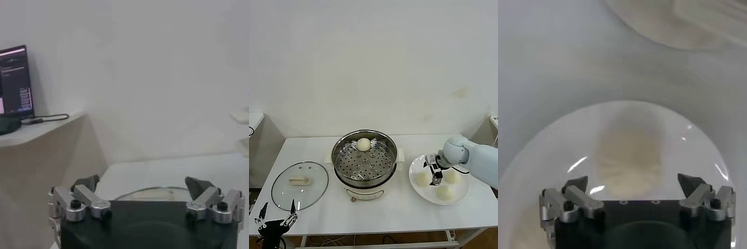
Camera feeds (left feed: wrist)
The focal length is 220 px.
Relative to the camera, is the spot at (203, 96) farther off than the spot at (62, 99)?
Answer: No
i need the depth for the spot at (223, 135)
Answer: I'd estimate 69.8cm.
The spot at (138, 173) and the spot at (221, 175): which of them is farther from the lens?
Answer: The farther one is the spot at (138, 173).
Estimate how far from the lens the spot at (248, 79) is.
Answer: It's 65.1cm away.
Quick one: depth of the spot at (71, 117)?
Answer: Somewhere near 68.7cm.
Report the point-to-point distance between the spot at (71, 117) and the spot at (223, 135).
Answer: 48.3cm or so.
